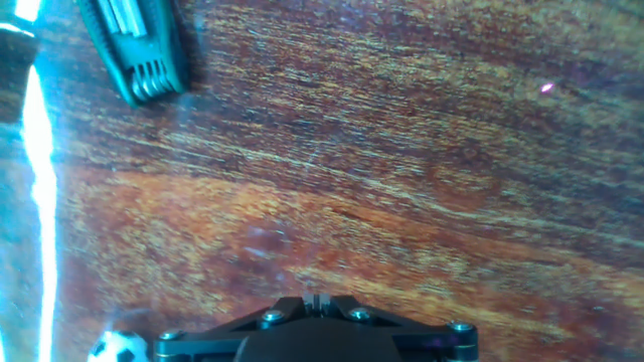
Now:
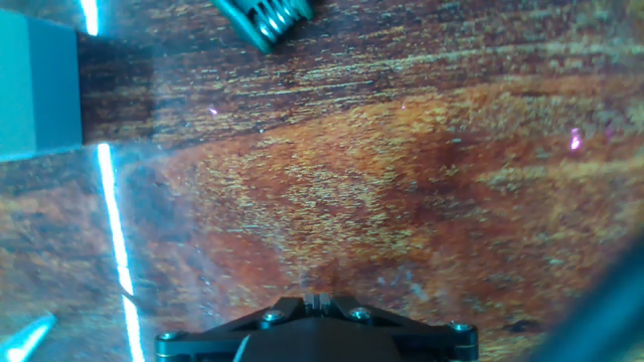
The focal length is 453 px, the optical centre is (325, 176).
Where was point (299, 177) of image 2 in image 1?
[136, 220]
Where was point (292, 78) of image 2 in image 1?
[155, 134]
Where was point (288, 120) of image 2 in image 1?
[141, 167]
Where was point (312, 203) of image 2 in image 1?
[142, 247]
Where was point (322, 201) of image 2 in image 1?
[151, 248]
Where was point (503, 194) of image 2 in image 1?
[304, 287]
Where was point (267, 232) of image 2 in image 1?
[93, 260]
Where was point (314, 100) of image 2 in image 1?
[169, 158]
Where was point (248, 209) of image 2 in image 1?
[81, 234]
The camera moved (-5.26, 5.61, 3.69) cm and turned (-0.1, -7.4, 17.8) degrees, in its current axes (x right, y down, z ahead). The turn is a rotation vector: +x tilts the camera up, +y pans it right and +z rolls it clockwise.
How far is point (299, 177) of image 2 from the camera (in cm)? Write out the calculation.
Match in image 1: (136, 220)
Lens distortion: small
Corrected for the turn = (136, 220) rotated by (0.1, 7.4, -17.8) degrees = (222, 262)
Shift in y = 262 - 177 = 85 px
Pixels from centre = 262 - 176 = 86 px
Depth = (focal length * move down - pixels from centre * move ahead) / shift = (453 * 5.61 - 86 * 3.69) / 85 = (2541.33 - 317.34) / 85 = 2223.99 / 85 = 26.2 cm
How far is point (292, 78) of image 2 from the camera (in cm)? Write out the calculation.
Match in image 1: (155, 134)
Lens distortion: small
Corrected for the turn = (155, 134) rotated by (0.1, 7.4, -17.8) degrees = (214, 178)
Shift in y = 178 - 78 = 100 px
Pixels from centre = 178 - 176 = 2 px
Depth = (focal length * move down - pixels from centre * move ahead) / shift = (453 * 5.61 - 2 * 3.69) / 100 = (2541.33 - 7.38) / 100 = 2533.95 / 100 = 25.3 cm
